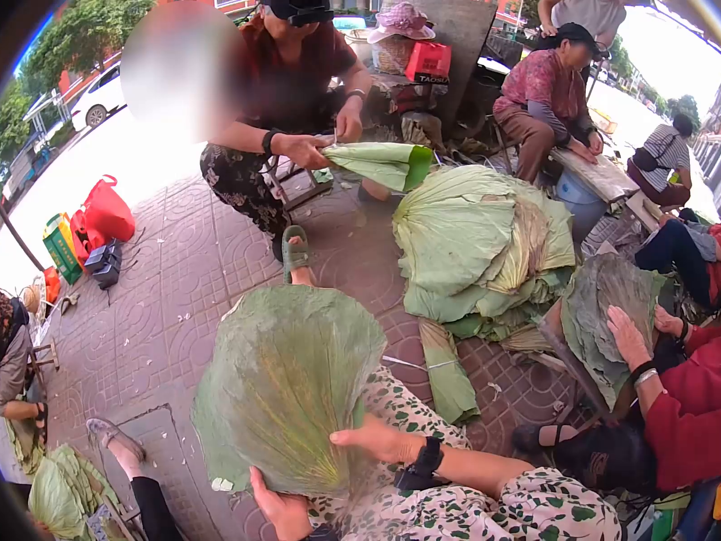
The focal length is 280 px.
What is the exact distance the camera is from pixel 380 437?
344 mm

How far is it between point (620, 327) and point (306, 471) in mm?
750

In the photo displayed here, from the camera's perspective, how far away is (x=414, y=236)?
0.848 meters

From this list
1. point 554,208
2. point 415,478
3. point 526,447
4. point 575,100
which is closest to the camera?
point 415,478

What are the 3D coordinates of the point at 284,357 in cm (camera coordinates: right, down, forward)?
(-12.0, 13.3, 40.5)

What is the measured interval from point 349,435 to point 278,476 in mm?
133

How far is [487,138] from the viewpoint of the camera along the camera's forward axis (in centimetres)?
140.5

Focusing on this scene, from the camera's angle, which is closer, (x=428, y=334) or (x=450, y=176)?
(x=428, y=334)

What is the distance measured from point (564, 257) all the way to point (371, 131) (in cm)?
78.9

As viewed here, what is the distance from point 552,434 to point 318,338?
2.398 feet

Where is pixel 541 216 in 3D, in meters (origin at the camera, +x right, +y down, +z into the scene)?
(0.599, -0.189, 0.776)

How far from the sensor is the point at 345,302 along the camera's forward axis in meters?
0.459

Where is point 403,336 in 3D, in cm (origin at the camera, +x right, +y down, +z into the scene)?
(13.2, 20.3, 84.1)

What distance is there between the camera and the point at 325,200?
1226mm

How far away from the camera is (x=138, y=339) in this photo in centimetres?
83.1

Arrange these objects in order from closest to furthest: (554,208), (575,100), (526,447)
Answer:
(526,447), (554,208), (575,100)

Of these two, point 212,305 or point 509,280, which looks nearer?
point 509,280

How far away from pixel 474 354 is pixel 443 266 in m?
0.303

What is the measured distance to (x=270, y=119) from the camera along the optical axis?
31.67 inches

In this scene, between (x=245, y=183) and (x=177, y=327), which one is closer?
(x=245, y=183)

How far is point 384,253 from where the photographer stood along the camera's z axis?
40.83 inches

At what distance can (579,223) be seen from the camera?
1025 millimetres

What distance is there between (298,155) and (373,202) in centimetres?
63.0
